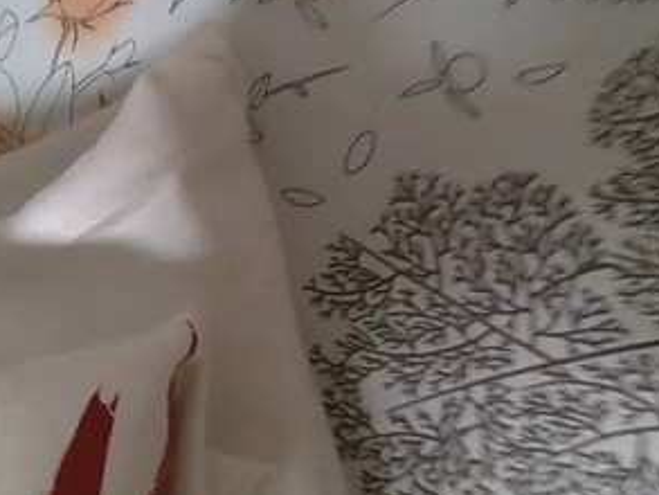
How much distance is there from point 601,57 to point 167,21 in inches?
2.92

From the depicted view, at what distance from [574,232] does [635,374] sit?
0.81 inches

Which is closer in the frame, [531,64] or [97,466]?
[97,466]

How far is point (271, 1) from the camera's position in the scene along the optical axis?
145mm

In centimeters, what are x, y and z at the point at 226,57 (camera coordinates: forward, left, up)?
(14.8, 1.8, 3.2)

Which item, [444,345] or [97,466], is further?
[444,345]

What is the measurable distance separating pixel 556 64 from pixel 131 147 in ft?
0.206

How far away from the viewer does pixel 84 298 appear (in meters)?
0.137

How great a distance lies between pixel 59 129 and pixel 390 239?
71 mm

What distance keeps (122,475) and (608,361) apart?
6.8 centimetres

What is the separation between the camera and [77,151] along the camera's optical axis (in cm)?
16.2

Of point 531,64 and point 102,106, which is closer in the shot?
point 531,64

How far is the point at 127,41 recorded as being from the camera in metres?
0.158

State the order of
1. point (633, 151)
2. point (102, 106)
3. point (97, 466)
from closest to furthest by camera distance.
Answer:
1. point (97, 466)
2. point (633, 151)
3. point (102, 106)

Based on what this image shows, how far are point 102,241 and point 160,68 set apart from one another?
3.7 cm

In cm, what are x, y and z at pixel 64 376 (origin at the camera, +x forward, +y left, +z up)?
(10.3, 3.2, -1.6)

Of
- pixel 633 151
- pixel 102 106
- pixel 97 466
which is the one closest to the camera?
pixel 97 466

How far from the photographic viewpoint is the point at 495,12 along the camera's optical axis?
0.129 metres

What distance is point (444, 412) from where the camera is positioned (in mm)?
134

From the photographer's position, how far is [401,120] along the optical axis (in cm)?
13.6

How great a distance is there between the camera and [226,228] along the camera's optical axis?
5.27 inches

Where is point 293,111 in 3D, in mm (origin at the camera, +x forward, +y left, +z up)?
(144, 6, 22)

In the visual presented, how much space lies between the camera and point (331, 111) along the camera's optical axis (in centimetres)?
14.1
